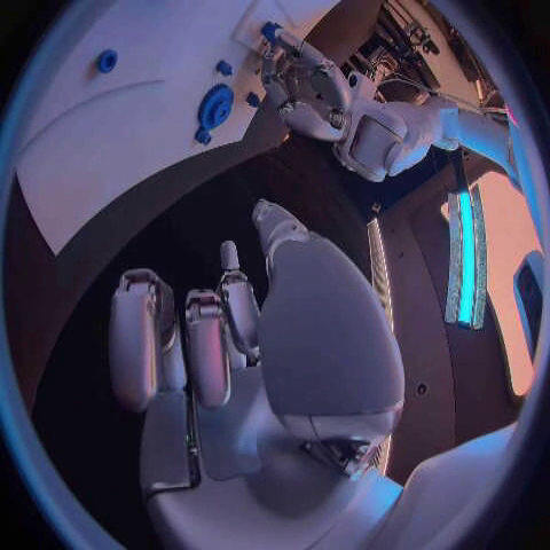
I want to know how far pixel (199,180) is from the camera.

31.4 centimetres.

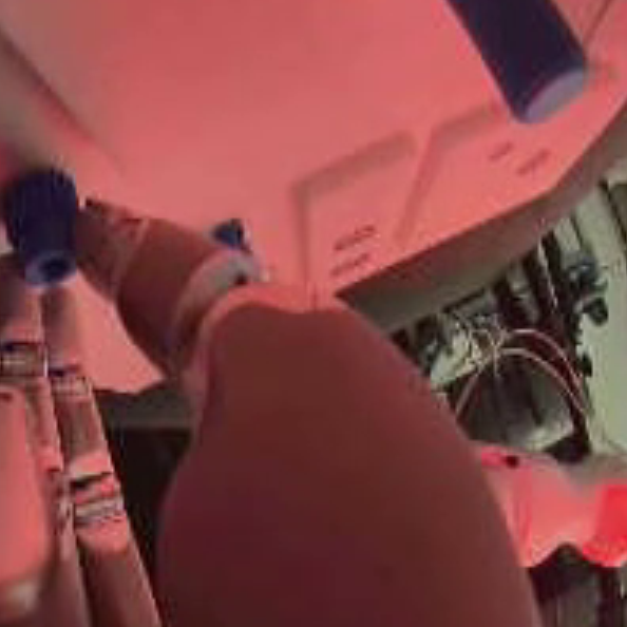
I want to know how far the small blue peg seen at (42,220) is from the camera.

9.6 centimetres.

